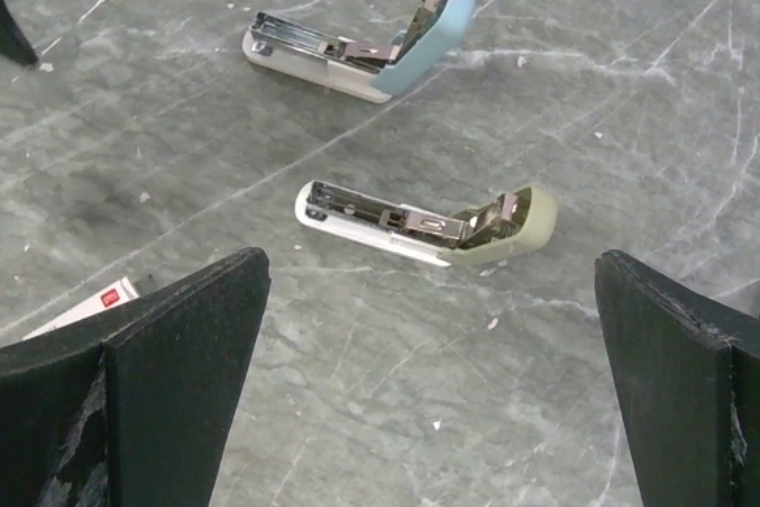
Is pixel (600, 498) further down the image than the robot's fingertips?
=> Yes.
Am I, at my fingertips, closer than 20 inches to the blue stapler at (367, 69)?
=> Yes.
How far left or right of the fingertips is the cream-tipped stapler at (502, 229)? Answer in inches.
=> Right: 1.1 inches.
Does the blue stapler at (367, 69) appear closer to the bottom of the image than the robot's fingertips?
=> No.
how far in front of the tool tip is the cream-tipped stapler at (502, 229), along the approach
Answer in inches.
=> 3.1 inches.
